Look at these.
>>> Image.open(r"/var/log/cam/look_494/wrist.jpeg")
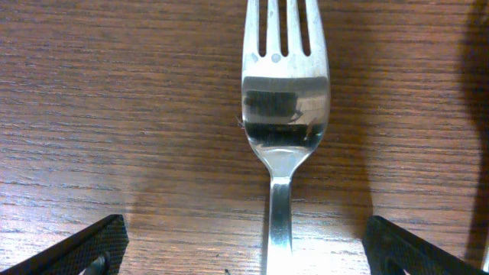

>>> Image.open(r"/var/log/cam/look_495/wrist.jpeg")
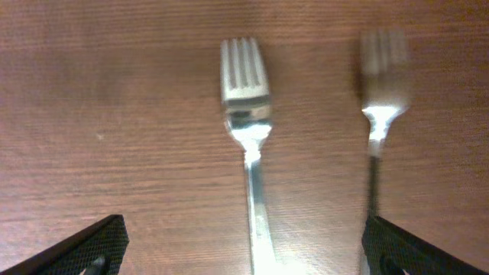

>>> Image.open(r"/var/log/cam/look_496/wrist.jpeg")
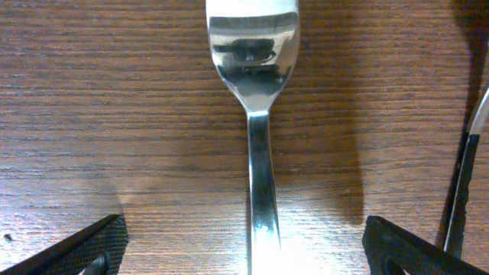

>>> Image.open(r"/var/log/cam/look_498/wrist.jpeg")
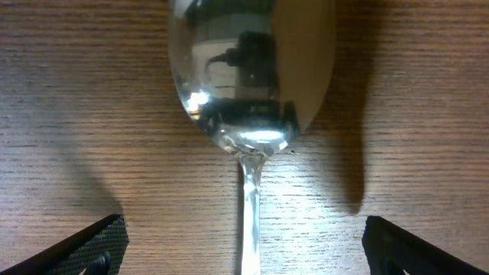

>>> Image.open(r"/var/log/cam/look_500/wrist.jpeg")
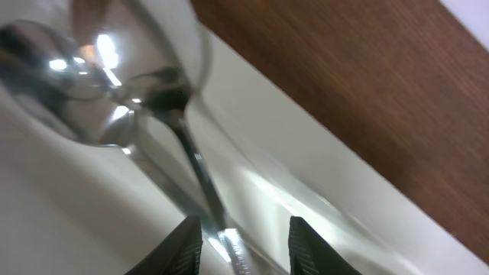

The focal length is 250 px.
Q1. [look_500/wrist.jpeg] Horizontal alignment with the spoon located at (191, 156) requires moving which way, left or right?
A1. left

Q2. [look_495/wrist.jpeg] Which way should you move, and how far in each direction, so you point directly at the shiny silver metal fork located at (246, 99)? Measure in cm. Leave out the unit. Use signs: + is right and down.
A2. (0.2, -3.0)

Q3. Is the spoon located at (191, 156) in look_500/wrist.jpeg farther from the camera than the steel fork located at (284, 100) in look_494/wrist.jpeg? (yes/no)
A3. Yes.

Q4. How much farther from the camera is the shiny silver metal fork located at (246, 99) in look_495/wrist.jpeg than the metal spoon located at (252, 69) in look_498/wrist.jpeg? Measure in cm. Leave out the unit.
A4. 8.3

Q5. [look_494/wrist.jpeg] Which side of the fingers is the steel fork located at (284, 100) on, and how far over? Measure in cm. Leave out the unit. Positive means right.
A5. 1.4

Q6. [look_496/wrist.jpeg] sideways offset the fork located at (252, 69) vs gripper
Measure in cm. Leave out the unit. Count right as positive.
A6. 0.3

